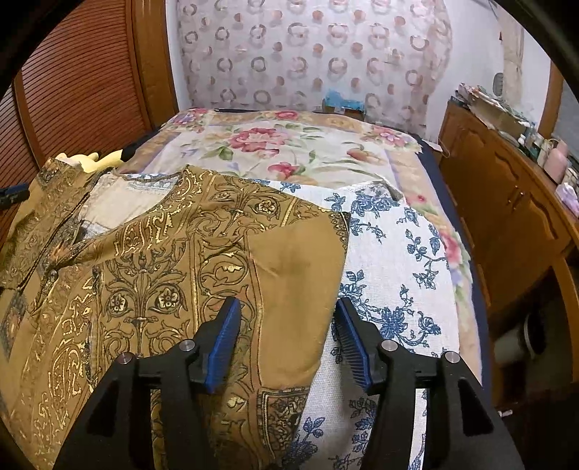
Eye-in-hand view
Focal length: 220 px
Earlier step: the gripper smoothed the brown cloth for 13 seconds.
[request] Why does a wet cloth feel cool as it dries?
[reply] Evaporating water takes heat away from the cloth.
[request] How far do you reckon the point at (319, 397) is from the blue-and-white floral cloth at (397, 253)? Give it in cm. A rough figure will do.
[reply] 12 cm
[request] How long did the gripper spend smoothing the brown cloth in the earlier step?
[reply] 13 seconds
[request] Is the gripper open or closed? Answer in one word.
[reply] Open
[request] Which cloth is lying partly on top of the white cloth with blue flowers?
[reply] The brown ornate patterned cloth is lying partly on top of it.
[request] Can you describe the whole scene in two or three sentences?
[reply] Two black gripper arms with blue pads reach over a bed covered with patterned fabrics, including a brown ornate cloth and a white one with blue flowers. A pale curtain with a ring pattern hangs behind the bed. A wooden cabinet with small items on top stands on the right.
